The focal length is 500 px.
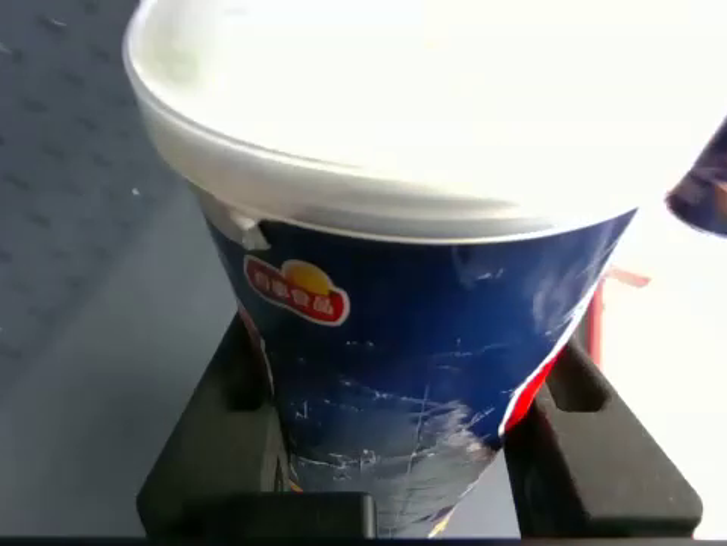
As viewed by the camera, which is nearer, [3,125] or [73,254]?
[3,125]

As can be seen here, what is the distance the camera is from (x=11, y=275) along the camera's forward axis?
24.3 centimetres

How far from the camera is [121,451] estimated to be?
235 mm

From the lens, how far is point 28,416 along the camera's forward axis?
243 mm

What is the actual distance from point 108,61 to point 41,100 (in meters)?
0.051

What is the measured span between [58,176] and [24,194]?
0.076ft

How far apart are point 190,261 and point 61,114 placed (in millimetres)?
108

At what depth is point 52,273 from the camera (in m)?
0.269

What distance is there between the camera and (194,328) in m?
0.283

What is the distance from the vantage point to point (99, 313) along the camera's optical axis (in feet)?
0.934

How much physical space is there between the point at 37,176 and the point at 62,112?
3.6 centimetres

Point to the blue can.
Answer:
(397,152)

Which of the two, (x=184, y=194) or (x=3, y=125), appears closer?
(x=3, y=125)

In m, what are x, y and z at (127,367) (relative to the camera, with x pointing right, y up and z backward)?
(-0.129, -0.052, -0.264)

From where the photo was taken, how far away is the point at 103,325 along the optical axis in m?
0.279

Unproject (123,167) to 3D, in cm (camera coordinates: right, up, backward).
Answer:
(-15.2, 6.7, -30.8)

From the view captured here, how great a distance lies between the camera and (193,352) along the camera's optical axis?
0.895ft

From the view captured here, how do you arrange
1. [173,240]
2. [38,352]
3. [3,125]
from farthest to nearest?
1. [173,240]
2. [38,352]
3. [3,125]
